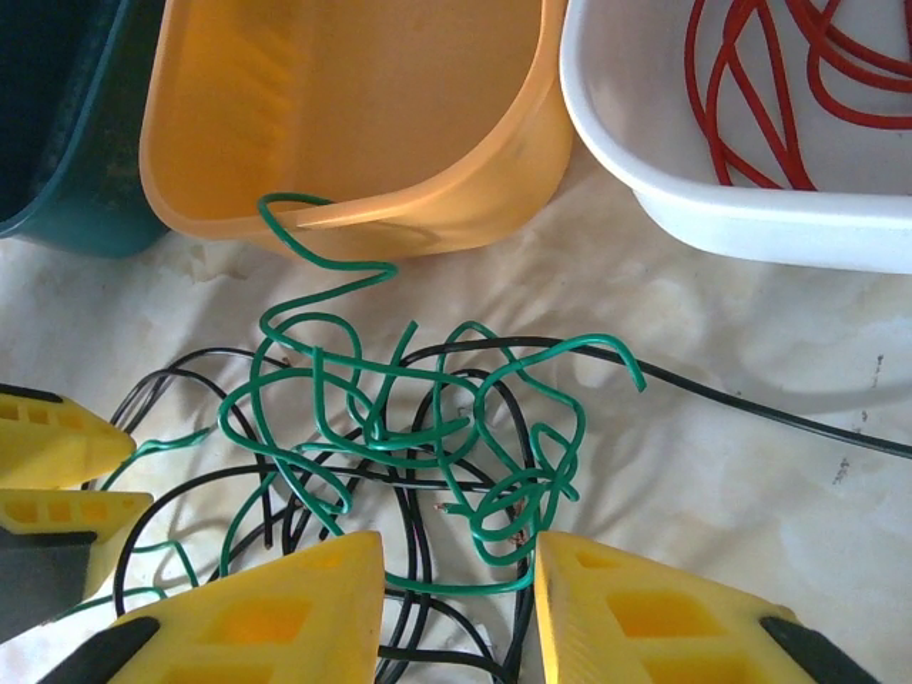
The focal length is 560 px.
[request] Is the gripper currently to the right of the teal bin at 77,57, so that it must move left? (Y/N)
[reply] Y.
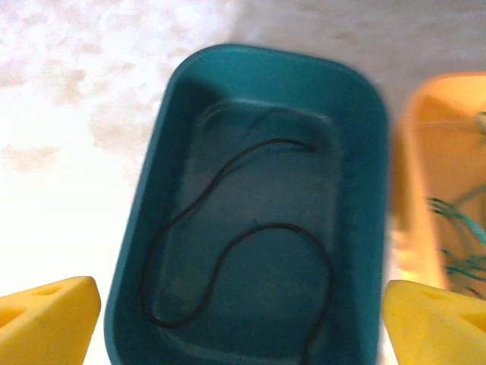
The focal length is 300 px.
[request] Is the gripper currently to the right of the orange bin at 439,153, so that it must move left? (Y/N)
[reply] N.
